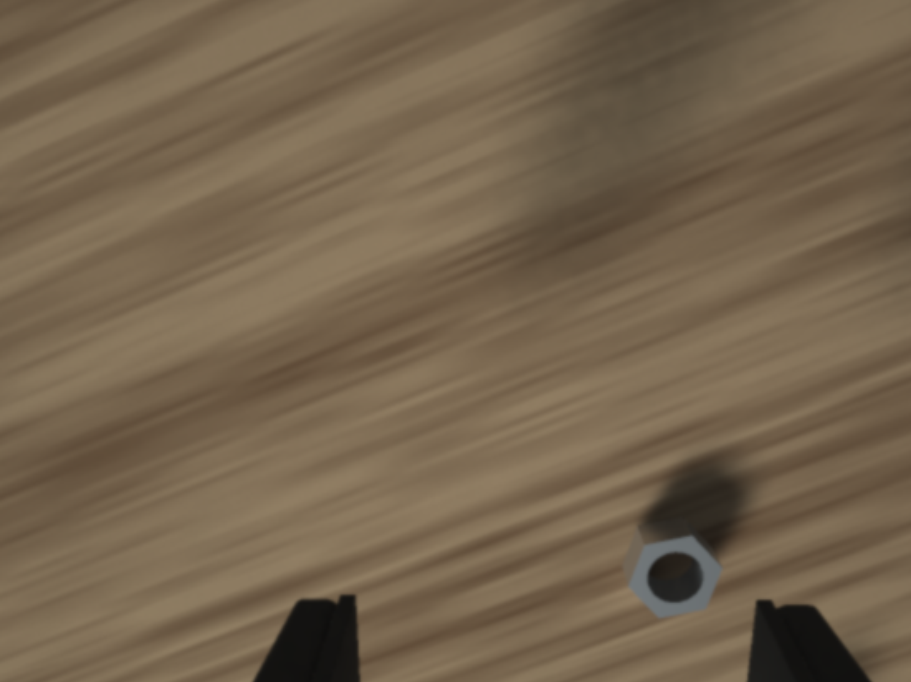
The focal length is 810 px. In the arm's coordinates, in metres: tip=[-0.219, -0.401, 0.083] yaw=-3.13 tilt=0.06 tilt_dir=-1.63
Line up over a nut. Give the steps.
Nut: pixel (682, 587)
Where the gripper would land: (541, 521)
Error right in the image ≈ 0.028 m
Error up in the image ≈ -0.011 m
Image right, in the arm's axes = (cos(yaw), sin(yaw)) = (cos(-3.13), sin(-3.13)) = (-1.000, -0.012)
Image up, in the arm's axes = (-sin(yaw), cos(yaw)) = (0.012, -1.000)
Move = error right × image right + error up × image up = 0.028 × (-1.000, -0.012) + (-0.011) × (0.012, -1.000) = (-0.028, 0.011) m
Goal = tip + move = (-0.219, -0.401) + (-0.028, 0.011) = (-0.247, -0.390) m
Distance to move = √((-0.028)² + 0.011²) = 0.030 m
Lined up to begin with (within 0.02 m)? 0.030 ≥ 0.02, so no
